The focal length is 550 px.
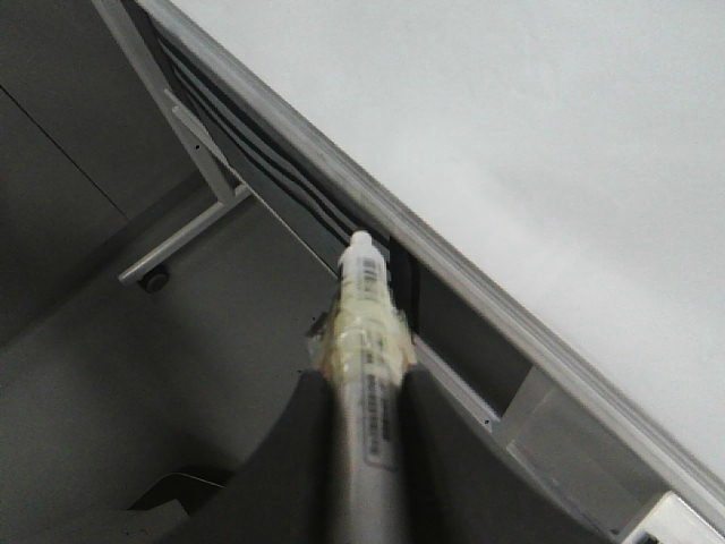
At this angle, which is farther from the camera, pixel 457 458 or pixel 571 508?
pixel 571 508

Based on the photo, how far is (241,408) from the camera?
3.615ft

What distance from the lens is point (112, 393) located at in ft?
3.754

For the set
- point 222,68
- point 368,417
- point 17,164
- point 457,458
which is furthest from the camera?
point 17,164

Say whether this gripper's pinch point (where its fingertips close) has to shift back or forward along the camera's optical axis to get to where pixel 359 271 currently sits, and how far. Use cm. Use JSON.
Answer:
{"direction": "forward", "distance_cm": 3.6}

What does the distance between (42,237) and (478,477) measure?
3.904 feet

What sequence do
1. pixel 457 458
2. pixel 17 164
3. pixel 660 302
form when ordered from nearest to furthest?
pixel 457 458 < pixel 660 302 < pixel 17 164

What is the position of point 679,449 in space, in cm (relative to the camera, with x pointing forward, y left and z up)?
(24.2, -13.5, -8.2)

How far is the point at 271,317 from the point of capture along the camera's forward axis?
1176 millimetres

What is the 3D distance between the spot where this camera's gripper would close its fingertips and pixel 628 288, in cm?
16.3

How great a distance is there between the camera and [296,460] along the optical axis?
0.080m

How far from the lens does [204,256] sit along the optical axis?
1255 mm

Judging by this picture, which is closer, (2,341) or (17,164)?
(17,164)

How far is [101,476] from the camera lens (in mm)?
1072

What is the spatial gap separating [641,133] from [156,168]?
107.4 centimetres

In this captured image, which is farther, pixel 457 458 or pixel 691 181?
pixel 691 181

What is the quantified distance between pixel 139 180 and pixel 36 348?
438 mm

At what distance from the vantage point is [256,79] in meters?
0.364

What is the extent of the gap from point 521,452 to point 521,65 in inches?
19.31

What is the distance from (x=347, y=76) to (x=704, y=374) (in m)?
0.225

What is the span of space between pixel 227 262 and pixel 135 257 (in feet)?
0.683

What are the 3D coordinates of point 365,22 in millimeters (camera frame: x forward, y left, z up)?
(291, 1, 124)

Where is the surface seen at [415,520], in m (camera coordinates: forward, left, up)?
(0.090, -0.008, -0.042)

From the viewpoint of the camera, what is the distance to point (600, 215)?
23.5 centimetres

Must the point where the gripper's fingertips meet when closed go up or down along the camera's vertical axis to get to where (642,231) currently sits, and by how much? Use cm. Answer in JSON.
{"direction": "up", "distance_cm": 4.3}

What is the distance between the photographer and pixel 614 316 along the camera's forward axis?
0.801 feet

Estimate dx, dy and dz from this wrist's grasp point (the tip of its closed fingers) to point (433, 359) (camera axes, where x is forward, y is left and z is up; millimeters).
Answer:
(548, -79, -88)
